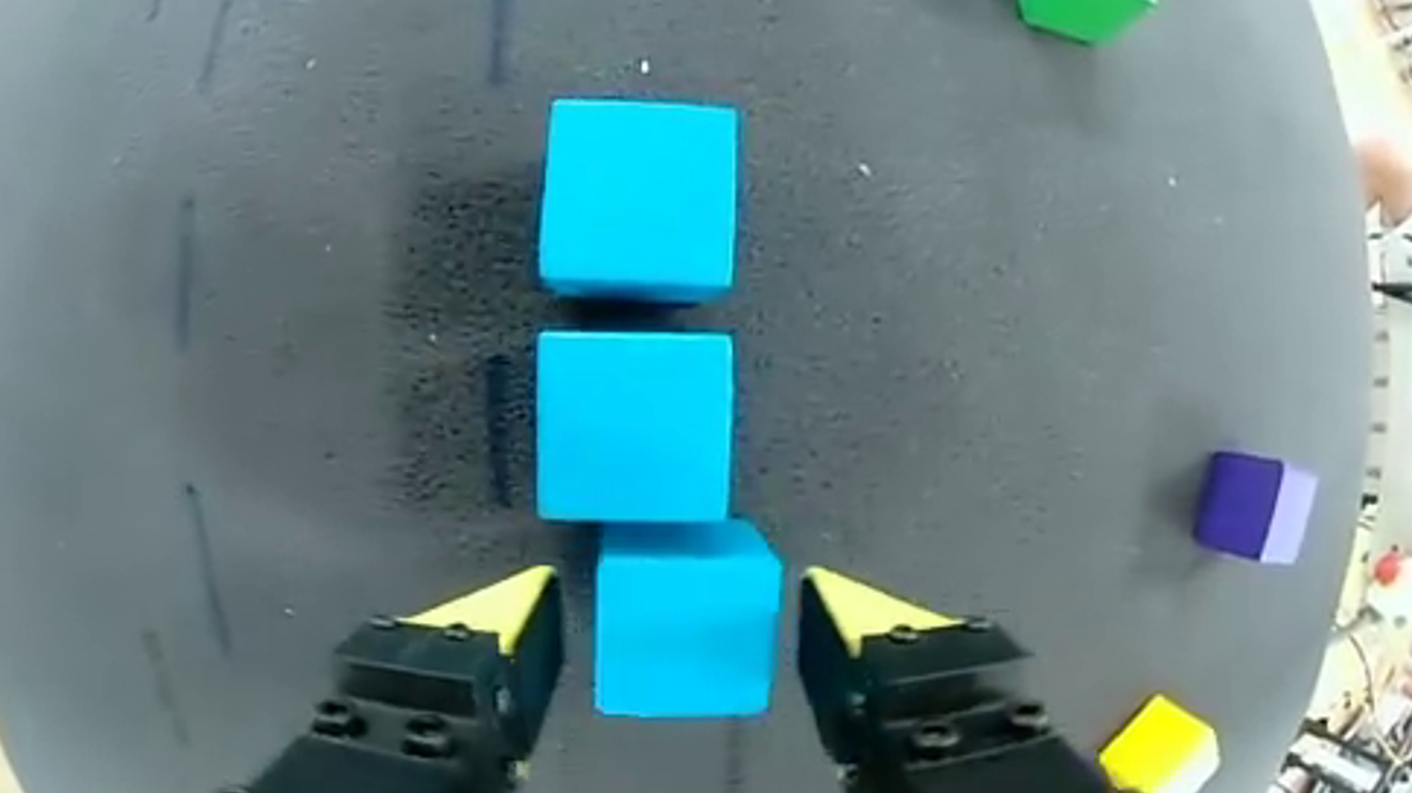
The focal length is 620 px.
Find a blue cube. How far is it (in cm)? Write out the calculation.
Location: (640, 173)
Edge pixels: (545, 195), (734, 206)
Span in the image = sqrt((734 - 545)**2 + (206 - 195)**2) = 189 px
Actual span ~ 3.0 cm
Depth = focal length * actual span / span in the image = 620 * 3.0 / 189 = 9.8 cm
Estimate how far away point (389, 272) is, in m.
0.119
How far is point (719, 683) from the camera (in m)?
0.091
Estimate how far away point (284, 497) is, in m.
0.116
